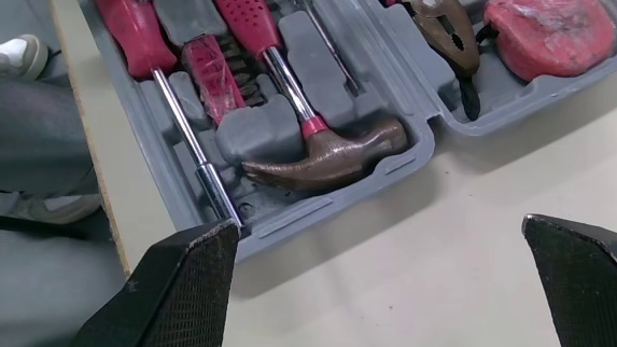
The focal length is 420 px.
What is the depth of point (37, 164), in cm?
34.0
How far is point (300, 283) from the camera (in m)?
0.182
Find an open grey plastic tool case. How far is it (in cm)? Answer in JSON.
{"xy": [258, 134], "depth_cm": 18.7}
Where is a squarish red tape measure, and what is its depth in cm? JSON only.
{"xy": [549, 24], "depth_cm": 20.1}
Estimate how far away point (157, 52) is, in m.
0.198
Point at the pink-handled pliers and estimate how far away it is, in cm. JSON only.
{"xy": [430, 2], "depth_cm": 21.3}
